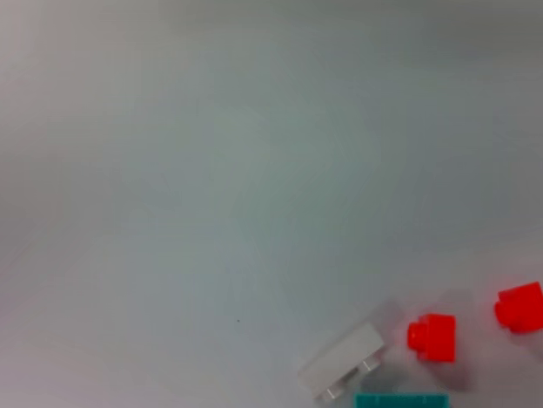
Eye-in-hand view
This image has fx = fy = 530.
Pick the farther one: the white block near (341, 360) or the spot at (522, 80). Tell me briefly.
The spot at (522, 80), by depth.
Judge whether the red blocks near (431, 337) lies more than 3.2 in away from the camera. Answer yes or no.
yes
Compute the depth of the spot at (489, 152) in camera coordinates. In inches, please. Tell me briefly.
Maybe 8.4 in.
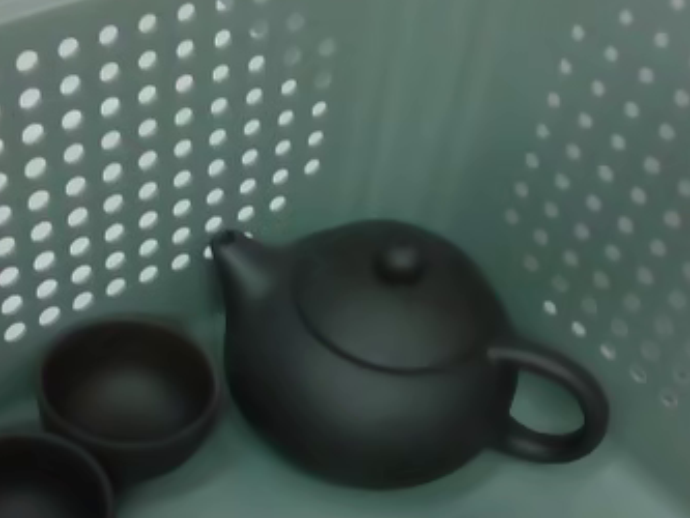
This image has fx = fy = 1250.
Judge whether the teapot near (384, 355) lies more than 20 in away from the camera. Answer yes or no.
no
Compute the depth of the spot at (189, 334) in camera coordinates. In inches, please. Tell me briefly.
Maybe 13.8 in.
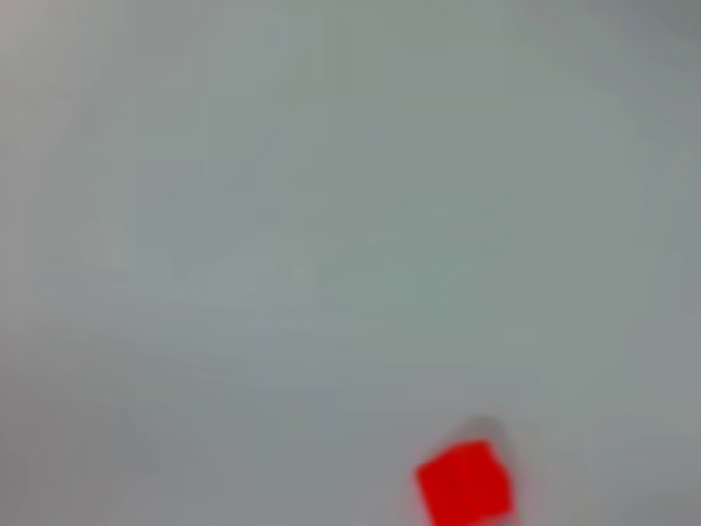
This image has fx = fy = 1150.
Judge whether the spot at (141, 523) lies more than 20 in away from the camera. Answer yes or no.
no
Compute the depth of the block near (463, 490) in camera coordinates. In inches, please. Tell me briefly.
Maybe 9.7 in.
